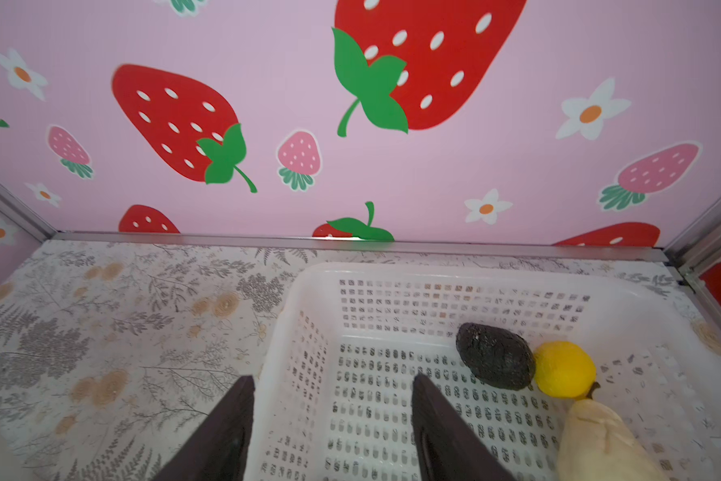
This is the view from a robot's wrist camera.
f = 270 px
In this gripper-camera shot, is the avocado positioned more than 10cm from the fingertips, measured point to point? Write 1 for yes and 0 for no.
1

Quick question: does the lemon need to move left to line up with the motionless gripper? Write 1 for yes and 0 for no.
1

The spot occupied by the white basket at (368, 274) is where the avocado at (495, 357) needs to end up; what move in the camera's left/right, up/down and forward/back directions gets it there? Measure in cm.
left: 12, up: 7 and forward: 3

